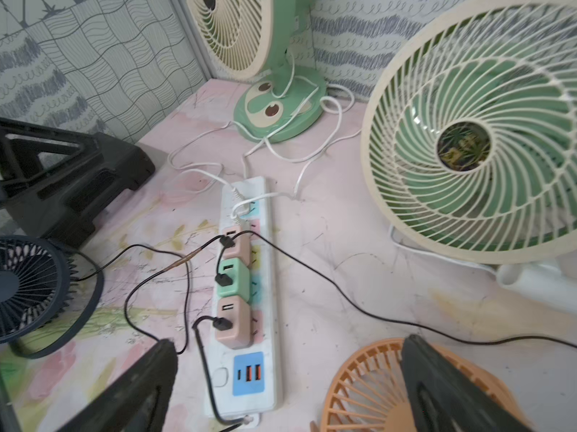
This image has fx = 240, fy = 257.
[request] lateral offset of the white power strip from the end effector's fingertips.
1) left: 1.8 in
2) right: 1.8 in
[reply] 1
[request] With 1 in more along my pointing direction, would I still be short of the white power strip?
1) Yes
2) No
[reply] 1
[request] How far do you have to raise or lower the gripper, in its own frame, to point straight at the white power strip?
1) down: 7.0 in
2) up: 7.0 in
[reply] 1
